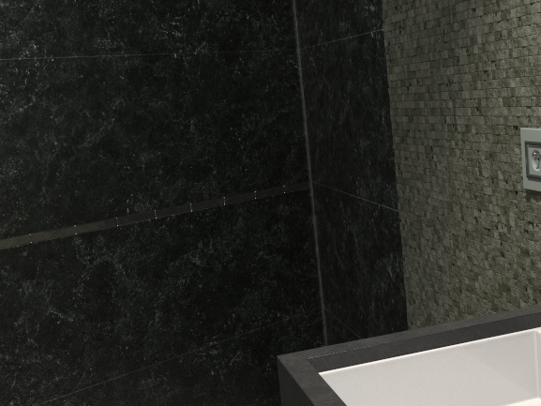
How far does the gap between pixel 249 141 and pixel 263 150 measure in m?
0.08

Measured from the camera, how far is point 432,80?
2102 millimetres

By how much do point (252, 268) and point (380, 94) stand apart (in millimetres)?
1081

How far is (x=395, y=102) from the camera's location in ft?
7.83

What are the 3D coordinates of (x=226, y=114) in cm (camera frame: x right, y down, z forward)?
(-16, -34, 321)

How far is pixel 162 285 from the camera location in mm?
3071

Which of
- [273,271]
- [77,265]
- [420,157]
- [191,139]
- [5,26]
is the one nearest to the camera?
[420,157]

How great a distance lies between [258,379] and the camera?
3363mm

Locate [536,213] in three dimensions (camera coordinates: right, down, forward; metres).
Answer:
(0.55, 0.02, 1.65)

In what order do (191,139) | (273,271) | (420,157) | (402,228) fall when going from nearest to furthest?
(420,157), (402,228), (191,139), (273,271)

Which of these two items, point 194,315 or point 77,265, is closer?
point 77,265

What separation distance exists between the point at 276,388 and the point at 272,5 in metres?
1.56

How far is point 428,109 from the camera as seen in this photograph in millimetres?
2149

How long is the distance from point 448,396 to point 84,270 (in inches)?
70.0

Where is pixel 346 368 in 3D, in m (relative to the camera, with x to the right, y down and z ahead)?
(0.12, 0.27, 1.31)

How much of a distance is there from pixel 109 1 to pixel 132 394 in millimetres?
1361

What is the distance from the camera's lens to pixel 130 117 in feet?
9.72

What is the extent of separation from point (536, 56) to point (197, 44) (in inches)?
69.1

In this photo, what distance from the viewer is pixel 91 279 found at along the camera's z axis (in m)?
2.90

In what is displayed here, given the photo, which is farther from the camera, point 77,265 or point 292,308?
point 292,308

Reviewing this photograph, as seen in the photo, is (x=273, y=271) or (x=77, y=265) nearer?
(x=77, y=265)

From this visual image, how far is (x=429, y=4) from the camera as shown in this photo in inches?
80.9

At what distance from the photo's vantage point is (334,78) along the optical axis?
2.97 metres
